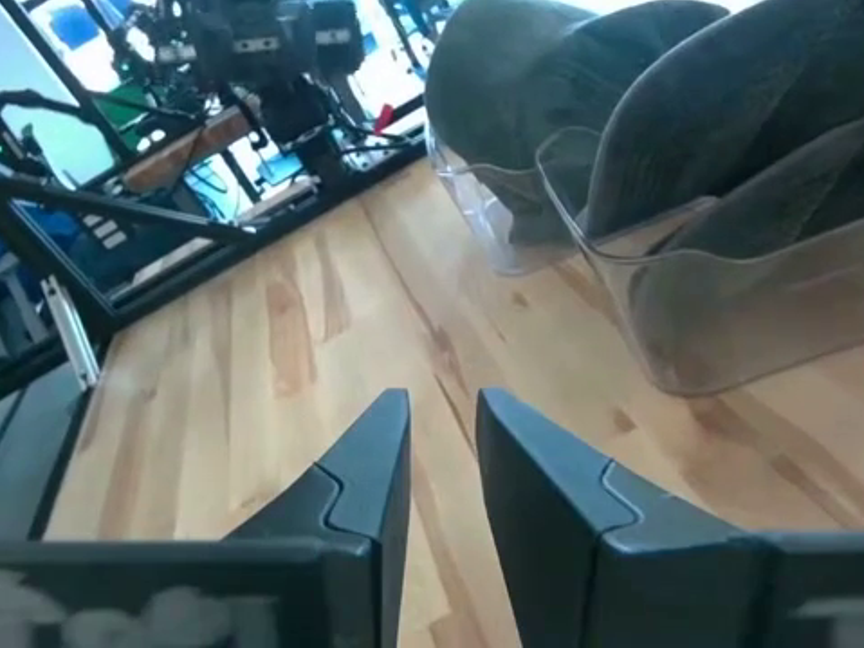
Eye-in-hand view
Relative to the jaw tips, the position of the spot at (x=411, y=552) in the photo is lower.
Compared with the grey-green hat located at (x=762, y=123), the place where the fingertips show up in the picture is lower.
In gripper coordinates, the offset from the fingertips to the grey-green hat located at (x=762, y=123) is 14.6 centimeters to the right, 4.8 centimeters up and 16.9 centimeters forward.
